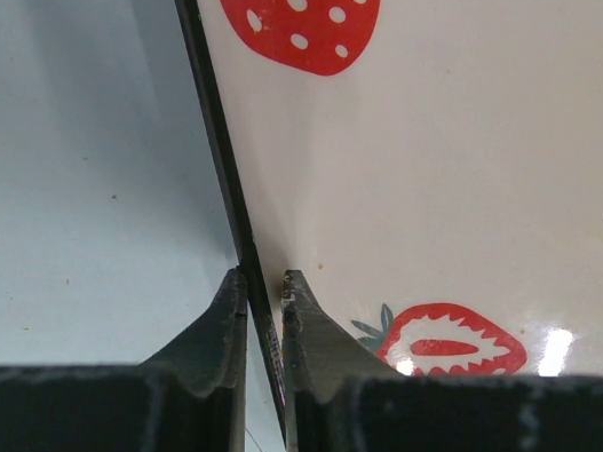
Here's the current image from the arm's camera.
Q1. Pixel (87,266) or pixel (60,42), farther from camera?
A1. From the camera's viewpoint, the farther of pixel (87,266) and pixel (60,42) is pixel (87,266).

Q2. What's the 3D distance pixel (533,47) to pixel (12,181)?
A2. In the real scene, pixel (533,47) and pixel (12,181) are separated by 0.155 m, point to point.

Q3. How far away from the viewer does pixel (341,139) sit?
A3. In this image, the depth of pixel (341,139) is roughly 0.146 m.

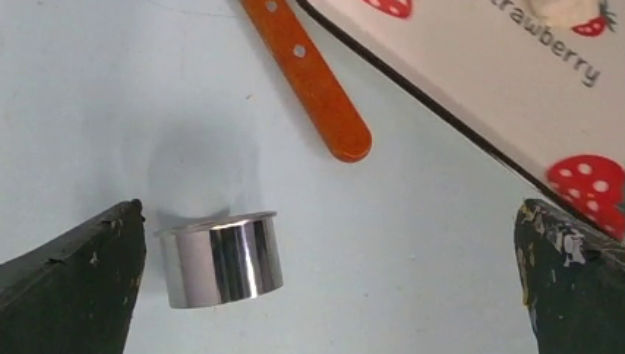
Q4. Pixel (234,242) or pixel (616,211), farther from camera?
A4. From the camera's viewpoint, the farther of pixel (234,242) and pixel (616,211) is pixel (616,211).

Q5. What's the 3D distance pixel (34,304) to pixel (164,125)?
A5. In the real scene, pixel (34,304) and pixel (164,125) are separated by 0.251 m, point to point.

Q6. How far away from the viewer does pixel (527,18) sit?
A6. In this image, the depth of pixel (527,18) is roughly 0.434 m.

